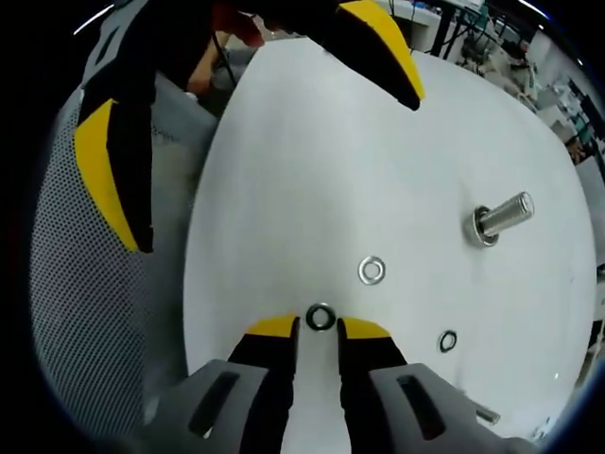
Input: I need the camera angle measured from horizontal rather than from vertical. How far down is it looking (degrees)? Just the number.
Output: 72
